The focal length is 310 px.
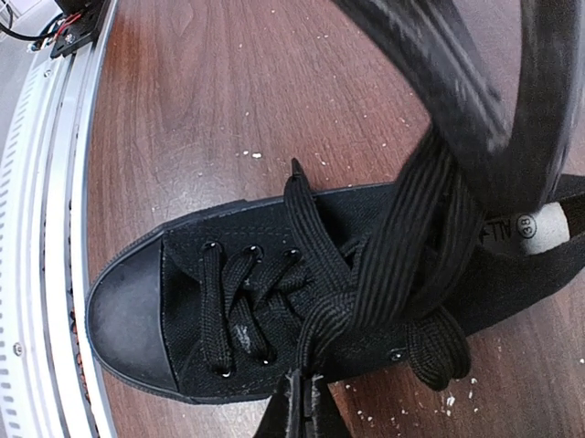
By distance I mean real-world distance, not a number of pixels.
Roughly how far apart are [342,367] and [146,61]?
26.5cm

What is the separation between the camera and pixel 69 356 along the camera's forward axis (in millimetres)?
149

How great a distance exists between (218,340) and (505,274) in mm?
100

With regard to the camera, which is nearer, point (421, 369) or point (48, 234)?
point (421, 369)

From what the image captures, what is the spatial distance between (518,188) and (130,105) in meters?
0.246

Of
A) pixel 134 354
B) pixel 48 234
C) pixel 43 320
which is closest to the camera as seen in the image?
pixel 134 354

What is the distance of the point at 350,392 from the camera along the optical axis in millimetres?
131

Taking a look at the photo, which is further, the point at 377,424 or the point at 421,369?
the point at 377,424

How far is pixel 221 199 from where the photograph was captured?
0.170m

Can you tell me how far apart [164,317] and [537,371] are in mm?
186

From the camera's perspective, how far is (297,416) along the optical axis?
6.6cm

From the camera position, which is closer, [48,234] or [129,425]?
[129,425]

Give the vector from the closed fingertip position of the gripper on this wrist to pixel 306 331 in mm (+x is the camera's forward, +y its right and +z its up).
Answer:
(2, 1, 18)

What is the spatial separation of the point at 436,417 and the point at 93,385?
19.5cm

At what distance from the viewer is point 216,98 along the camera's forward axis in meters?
0.195

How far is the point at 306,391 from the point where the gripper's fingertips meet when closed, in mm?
15

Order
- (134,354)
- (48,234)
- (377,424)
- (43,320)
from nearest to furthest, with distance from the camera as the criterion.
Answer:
(134,354), (377,424), (43,320), (48,234)

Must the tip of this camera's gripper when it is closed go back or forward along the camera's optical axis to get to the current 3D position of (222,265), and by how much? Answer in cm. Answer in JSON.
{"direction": "forward", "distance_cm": 2.2}

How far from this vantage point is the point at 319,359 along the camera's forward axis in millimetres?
92

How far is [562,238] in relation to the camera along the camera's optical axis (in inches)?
4.67

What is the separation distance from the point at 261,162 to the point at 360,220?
77 millimetres

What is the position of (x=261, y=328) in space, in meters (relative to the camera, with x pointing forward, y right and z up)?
(0.101, -0.012, -0.038)

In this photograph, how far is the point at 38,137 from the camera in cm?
21.2

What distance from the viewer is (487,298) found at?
0.088 metres

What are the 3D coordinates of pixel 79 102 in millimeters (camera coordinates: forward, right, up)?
(218, -196, 103)

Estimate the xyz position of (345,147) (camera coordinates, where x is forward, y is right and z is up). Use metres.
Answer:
(0.171, 0.027, 0.039)

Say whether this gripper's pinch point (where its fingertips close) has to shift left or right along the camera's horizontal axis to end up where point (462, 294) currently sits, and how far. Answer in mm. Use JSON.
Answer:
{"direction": "right", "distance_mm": 51}
